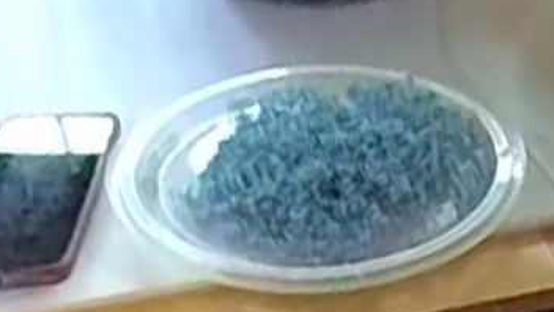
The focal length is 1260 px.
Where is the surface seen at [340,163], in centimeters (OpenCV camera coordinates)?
(3.6, 0.4, 71.8)

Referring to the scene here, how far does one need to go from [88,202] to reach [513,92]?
273 millimetres

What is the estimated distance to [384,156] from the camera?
72.9 cm

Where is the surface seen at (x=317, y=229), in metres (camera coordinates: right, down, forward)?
(0.022, 0.040, 0.693)

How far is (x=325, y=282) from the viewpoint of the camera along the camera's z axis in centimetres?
64.9

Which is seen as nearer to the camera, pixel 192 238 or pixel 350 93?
pixel 192 238

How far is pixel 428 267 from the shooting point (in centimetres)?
67.6

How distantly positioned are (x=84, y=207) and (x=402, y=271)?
18.4 cm

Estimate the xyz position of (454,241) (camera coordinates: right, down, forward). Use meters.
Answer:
(0.096, 0.046, 0.678)

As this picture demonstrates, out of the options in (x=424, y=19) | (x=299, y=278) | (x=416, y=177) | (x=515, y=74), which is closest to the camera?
(x=299, y=278)

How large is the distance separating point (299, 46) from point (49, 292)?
0.343 meters

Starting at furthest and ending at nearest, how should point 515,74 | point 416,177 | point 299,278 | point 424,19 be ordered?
point 424,19
point 515,74
point 416,177
point 299,278

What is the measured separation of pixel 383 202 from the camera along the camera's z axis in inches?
27.62

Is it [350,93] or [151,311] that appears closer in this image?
[151,311]

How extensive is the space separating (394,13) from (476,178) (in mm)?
254

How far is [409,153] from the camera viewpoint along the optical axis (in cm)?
73.5

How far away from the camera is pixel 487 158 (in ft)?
2.422

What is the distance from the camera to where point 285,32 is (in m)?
0.953

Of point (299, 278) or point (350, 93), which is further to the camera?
point (350, 93)

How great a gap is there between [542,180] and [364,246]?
119 mm

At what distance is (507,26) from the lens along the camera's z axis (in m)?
0.926

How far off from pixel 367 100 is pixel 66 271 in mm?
218

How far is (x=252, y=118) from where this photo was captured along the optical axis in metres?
0.785
